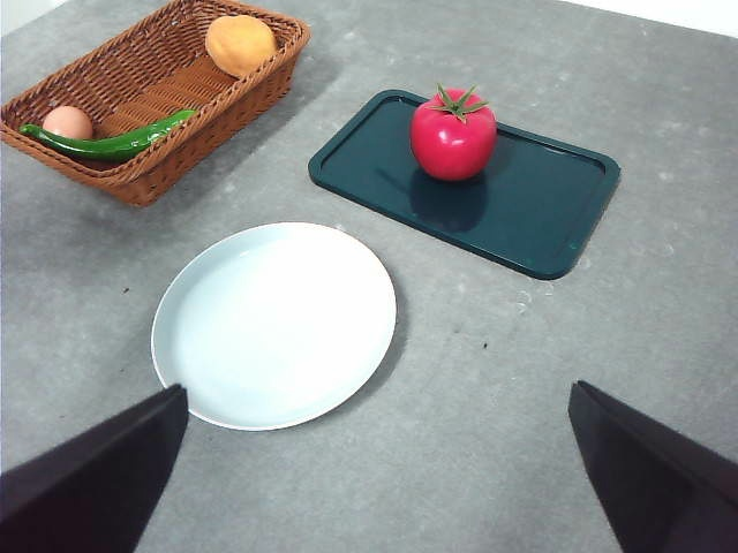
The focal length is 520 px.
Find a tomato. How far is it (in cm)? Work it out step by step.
Location: (454, 126)
Opposite edges: (453, 89), (453, 180)
Size in pixels = 180 - 89 = 91 px
Real size ≈ 8.3 cm
Distance from the camera = focal length * real size / size in pixels = 520 * 8.3 / 91 = 47.4 cm
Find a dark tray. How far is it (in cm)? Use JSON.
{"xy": [528, 212], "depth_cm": 46.5}
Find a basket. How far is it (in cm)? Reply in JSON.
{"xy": [155, 69], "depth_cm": 60.3}
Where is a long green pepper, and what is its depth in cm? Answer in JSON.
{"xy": [117, 149], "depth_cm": 49.8}
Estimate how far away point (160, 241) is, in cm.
47.2
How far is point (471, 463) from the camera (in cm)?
34.1
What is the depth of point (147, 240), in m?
0.473
